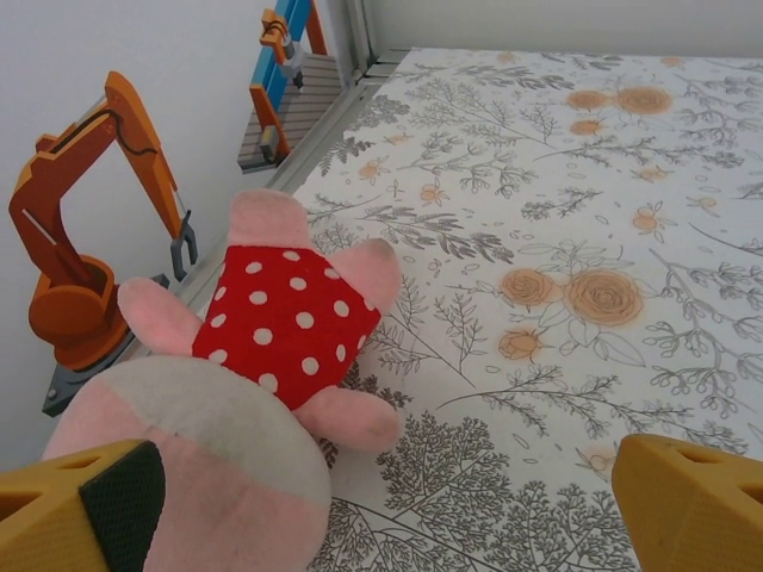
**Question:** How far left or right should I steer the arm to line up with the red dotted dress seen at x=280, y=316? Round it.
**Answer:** 5 centimetres to the left to line up with the red dotted dress seen at x=280, y=316.

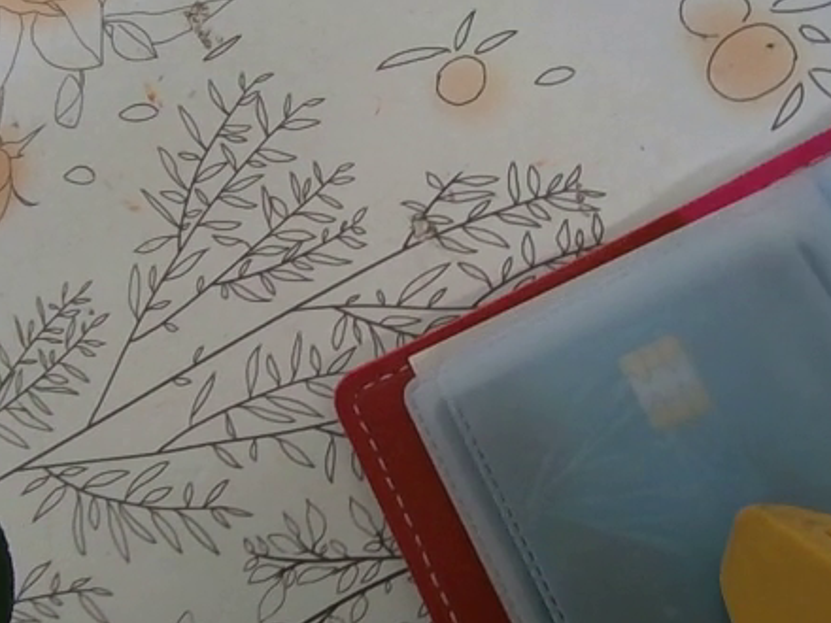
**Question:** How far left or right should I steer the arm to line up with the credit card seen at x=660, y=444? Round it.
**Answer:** 4 centimetres to the right to line up with the credit card seen at x=660, y=444.

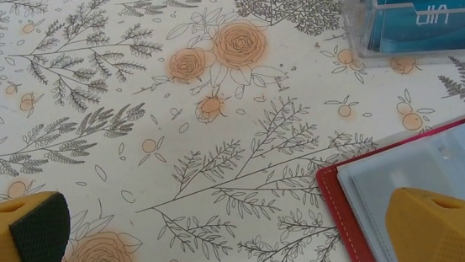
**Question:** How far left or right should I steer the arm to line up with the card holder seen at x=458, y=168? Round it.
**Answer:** 14 centimetres to the right to line up with the card holder seen at x=458, y=168.

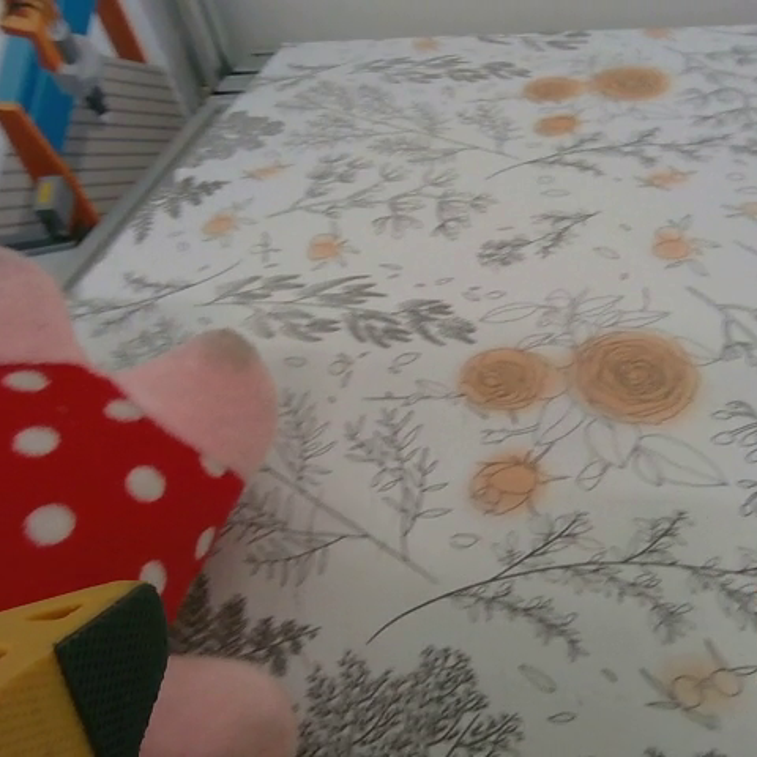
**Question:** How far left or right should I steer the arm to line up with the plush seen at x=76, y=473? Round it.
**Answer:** 8 centimetres to the left to line up with the plush seen at x=76, y=473.

